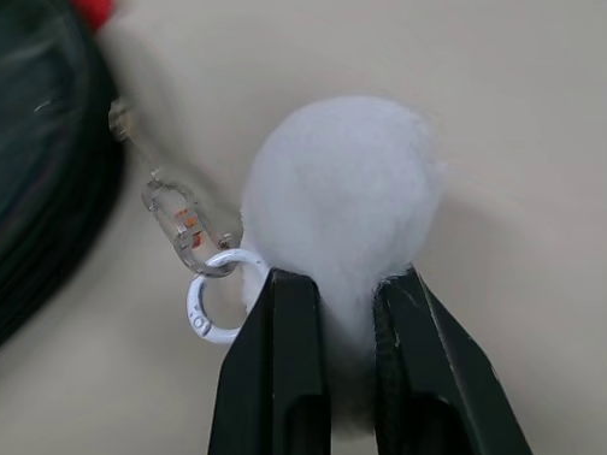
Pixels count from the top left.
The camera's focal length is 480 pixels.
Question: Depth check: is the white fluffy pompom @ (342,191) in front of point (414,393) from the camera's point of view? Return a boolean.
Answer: false

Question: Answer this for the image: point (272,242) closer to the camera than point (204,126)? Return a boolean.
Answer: true

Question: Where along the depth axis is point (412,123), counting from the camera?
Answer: about 9.1 cm

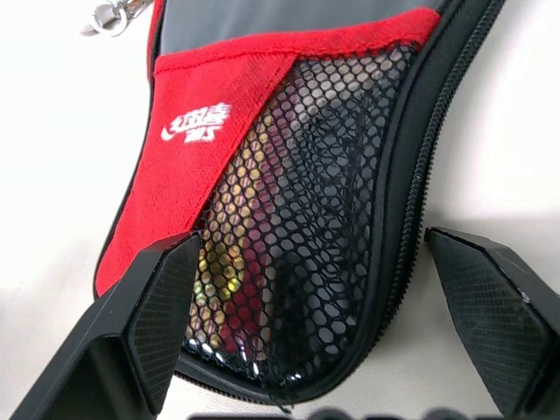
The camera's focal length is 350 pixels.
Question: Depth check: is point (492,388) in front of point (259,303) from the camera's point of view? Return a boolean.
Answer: true

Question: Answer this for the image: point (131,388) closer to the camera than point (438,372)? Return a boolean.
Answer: true

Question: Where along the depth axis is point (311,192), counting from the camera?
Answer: about 10.2 cm

